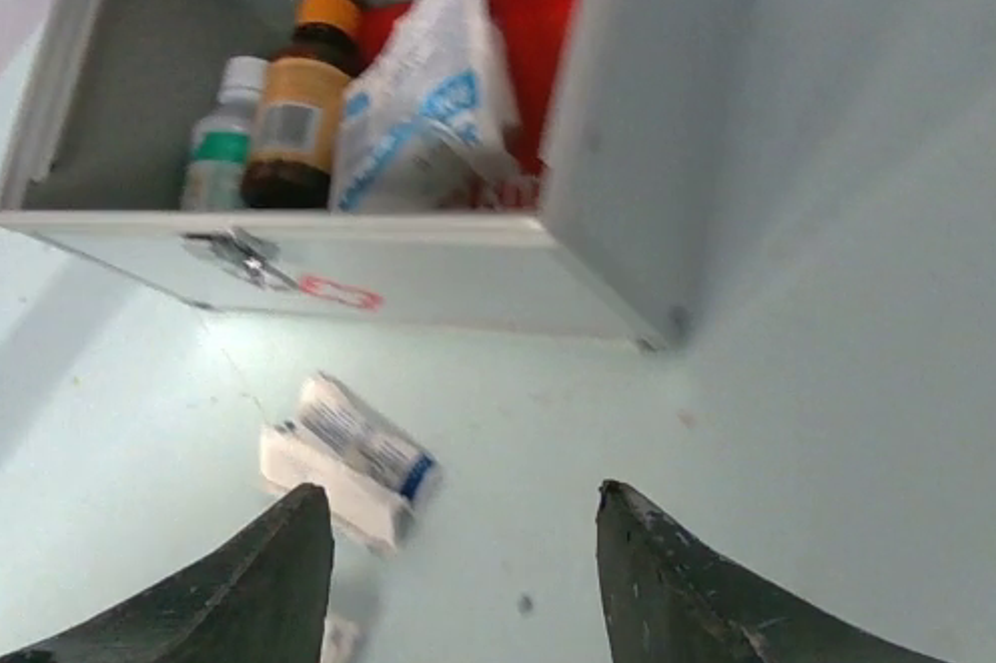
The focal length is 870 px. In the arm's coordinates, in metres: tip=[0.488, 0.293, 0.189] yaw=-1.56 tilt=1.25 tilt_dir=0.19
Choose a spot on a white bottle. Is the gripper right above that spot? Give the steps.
White bottle: at (219, 147)
Where the gripper would land: (694, 589)
Gap right in the picture ≈ -0.187 m
Gap up in the picture ≈ 0.201 m
Picture right, in the arm's axes = (cos(yaw), sin(yaw)) = (cos(-1.56), sin(-1.56)) = (0.011, -1.000)
Picture up, in the arm's axes = (-sin(yaw), cos(yaw)) = (1.000, 0.011)
Move = gap right × picture right + gap up × picture up = -0.187 × (0.011, -1.000) + 0.201 × (1.000, 0.011) = (0.199, 0.189) m
Goal = tip + move = (0.488, 0.293) + (0.199, 0.189) = (0.687, 0.482) m
Distance to move = √(0.199² + 0.189²) = 0.274 m
Lined up (within 0.02 m)? 0.274 ≥ 0.02, so no
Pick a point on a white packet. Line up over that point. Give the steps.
White packet: at (431, 107)
Where the gripper would land: (694, 589)
Gap right in the picture ≈ -0.057 m
Gap up in the picture ≈ 0.159 m
Picture right, in the arm's axes = (cos(yaw), sin(yaw)) = (cos(-1.56), sin(-1.56)) = (0.011, -1.000)
Picture up, in the arm's axes = (-sin(yaw), cos(yaw)) = (1.000, 0.011)
Move = gap right × picture right + gap up × picture up = -0.057 × (0.011, -1.000) + 0.159 × (1.000, 0.011) = (0.158, 0.059) m
Goal = tip + move = (0.488, 0.293) + (0.158, 0.059) = (0.646, 0.352) m
Distance to move = √(0.158² + 0.059²) = 0.169 m
Lined up before moving (within 0.02 m)? 0.169 ≥ 0.02, so no
